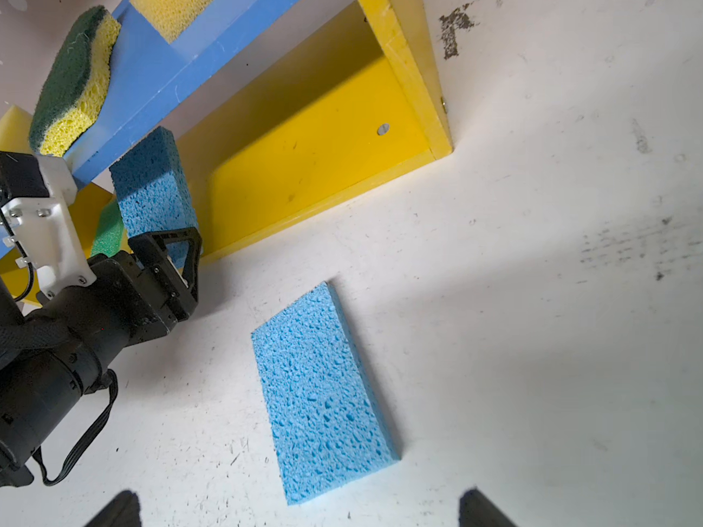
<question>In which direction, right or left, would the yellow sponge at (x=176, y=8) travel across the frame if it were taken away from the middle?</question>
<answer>left</answer>
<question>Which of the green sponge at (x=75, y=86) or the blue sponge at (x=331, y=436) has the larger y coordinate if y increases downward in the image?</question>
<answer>the blue sponge</answer>
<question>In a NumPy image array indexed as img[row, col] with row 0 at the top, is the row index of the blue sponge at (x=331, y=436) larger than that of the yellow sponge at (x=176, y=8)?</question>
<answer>yes</answer>
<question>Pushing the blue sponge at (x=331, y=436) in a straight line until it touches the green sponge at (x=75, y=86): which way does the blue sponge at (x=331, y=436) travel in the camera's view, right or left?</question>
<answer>left</answer>
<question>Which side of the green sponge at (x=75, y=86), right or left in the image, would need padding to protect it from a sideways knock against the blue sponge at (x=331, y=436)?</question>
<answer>right</answer>
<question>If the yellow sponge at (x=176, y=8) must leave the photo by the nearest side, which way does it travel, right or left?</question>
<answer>left</answer>
